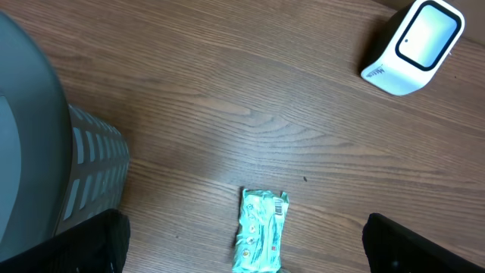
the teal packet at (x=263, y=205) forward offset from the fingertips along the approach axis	0.217 m
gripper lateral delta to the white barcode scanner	Right 0.263 m
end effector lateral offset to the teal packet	Right 0.030 m
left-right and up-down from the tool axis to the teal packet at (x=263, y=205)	Right 0.030 m, down 0.184 m
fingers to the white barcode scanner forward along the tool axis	0.319 m
